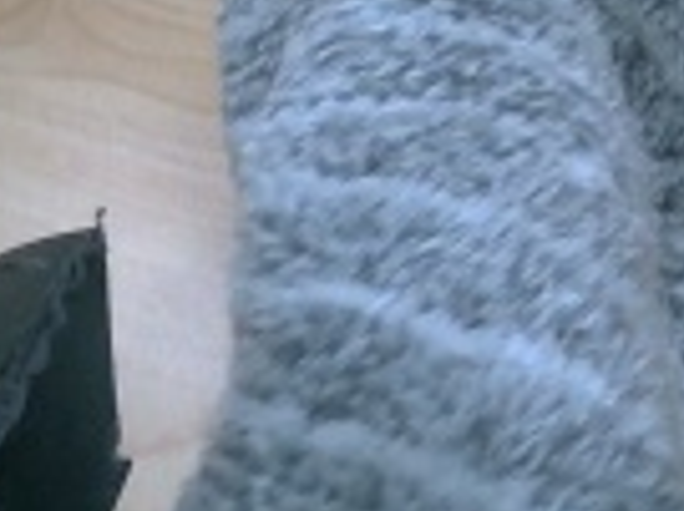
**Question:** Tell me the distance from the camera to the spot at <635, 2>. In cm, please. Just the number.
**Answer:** 11.4

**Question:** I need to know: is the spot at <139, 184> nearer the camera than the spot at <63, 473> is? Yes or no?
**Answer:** No.

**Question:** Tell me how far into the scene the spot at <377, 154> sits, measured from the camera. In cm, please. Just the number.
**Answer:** 10.5

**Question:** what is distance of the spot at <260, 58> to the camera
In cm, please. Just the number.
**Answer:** 12.1

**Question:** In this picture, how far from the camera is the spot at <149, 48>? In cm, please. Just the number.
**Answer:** 21.4

